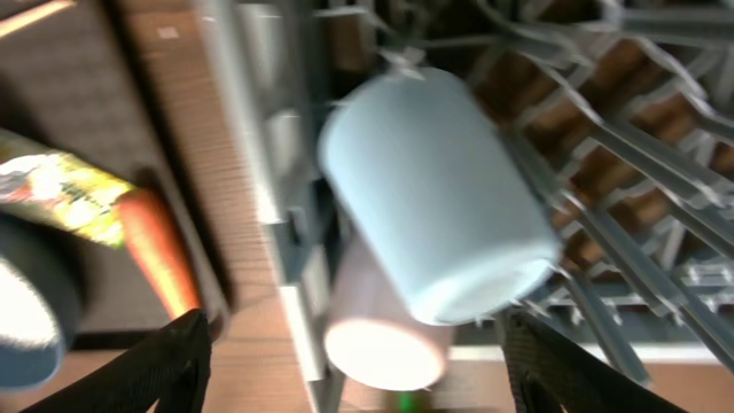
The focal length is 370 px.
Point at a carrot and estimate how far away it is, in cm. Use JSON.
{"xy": [154, 242], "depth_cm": 25.3}
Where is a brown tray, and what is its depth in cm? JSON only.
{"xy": [72, 107], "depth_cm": 23.7}
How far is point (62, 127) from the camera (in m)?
0.245
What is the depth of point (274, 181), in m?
0.141
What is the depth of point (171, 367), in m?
0.082
